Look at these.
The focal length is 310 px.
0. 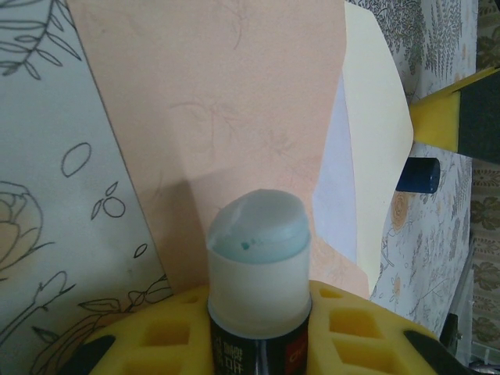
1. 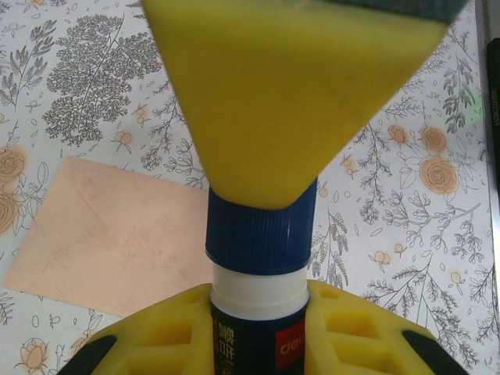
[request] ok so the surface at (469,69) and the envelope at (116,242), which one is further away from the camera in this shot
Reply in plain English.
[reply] The surface at (469,69) is deeper.
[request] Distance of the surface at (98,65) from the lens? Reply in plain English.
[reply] About 11.8 inches.
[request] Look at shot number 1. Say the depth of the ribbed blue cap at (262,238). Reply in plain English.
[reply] About 2.5 inches from the camera.
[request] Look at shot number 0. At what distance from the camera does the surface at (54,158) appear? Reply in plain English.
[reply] Estimated at 2.5 inches.
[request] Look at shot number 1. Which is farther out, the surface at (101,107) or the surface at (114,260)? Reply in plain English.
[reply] That's the surface at (101,107).
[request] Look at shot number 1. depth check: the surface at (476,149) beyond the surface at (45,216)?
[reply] yes
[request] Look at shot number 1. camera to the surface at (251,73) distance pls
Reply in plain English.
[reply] 1.4 inches.
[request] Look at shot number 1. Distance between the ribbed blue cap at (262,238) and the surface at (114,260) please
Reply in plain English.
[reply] The distance is about 8.3 inches.
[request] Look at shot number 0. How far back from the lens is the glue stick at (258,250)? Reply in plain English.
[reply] Close to 2.3 inches.
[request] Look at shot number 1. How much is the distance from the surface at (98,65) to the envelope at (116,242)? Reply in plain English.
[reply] Around 7.1 inches, point to point.
